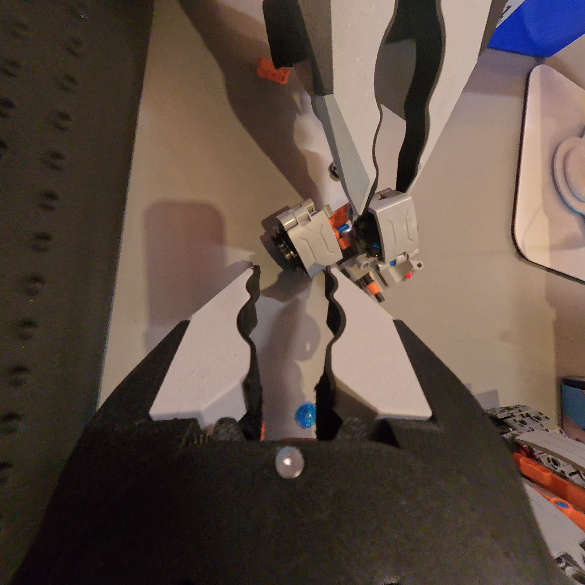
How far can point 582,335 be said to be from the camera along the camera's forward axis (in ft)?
0.872

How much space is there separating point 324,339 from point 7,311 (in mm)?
175

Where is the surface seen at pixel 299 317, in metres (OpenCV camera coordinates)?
(0.005, 0.018, 0.180)

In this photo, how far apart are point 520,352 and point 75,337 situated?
35.5cm

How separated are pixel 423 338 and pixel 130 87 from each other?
0.891 ft

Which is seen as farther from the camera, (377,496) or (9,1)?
(9,1)

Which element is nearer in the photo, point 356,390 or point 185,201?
point 356,390

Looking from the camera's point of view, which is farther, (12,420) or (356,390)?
(12,420)

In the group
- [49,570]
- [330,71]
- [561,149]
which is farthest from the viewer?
[561,149]

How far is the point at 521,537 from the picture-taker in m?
0.043

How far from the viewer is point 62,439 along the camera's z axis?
0.405 feet

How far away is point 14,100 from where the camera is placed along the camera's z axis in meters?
0.123

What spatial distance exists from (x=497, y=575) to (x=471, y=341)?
228mm

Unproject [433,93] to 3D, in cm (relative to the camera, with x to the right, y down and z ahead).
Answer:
(6.3, -8.9, 11.0)

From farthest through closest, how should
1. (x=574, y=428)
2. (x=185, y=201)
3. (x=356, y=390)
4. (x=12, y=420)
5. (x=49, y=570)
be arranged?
(x=574, y=428)
(x=185, y=201)
(x=12, y=420)
(x=356, y=390)
(x=49, y=570)

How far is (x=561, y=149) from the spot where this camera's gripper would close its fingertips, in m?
0.338

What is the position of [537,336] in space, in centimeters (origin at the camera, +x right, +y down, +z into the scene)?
(24.6, 4.5, 24.7)

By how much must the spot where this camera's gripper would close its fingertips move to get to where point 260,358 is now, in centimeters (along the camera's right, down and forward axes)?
(-2.3, 6.0, 1.8)

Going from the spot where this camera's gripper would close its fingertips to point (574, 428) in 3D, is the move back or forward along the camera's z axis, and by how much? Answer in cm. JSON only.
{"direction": "forward", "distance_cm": 8.4}

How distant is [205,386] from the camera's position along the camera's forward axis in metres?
0.068

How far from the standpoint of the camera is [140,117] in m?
0.158

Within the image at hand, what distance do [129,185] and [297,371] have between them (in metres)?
0.164

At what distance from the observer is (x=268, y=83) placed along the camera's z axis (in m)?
0.185

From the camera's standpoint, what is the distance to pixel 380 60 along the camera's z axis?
0.136 m

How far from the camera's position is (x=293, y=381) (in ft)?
0.576

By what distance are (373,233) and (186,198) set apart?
0.124 m

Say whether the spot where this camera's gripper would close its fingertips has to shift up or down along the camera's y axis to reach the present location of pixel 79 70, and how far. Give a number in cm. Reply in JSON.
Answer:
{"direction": "up", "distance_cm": 10.5}
